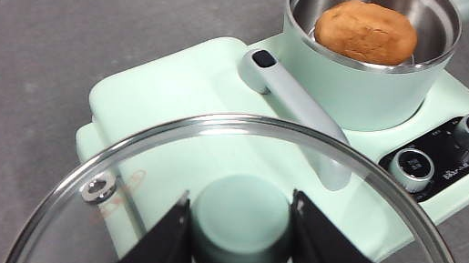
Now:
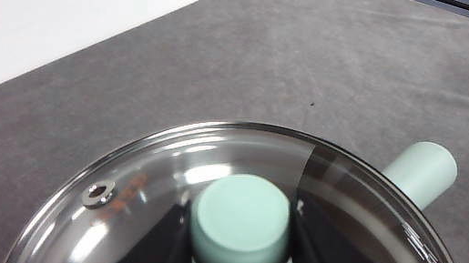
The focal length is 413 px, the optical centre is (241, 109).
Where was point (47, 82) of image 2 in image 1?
out of view
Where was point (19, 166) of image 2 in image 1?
out of view
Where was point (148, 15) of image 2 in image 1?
out of view
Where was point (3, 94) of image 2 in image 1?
out of view
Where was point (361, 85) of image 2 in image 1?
out of view
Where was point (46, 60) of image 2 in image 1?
out of view
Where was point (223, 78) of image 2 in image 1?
out of view
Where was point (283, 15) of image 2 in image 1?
out of view
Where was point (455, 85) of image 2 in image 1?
out of view
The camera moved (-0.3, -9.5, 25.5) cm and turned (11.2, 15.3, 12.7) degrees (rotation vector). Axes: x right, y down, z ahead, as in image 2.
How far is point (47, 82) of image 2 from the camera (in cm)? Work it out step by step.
In image 1: out of view, so can't triangulate
Depth ≈ 48.2 cm
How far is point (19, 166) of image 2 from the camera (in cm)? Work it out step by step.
In image 1: out of view, so can't triangulate
Depth ≈ 38.0 cm
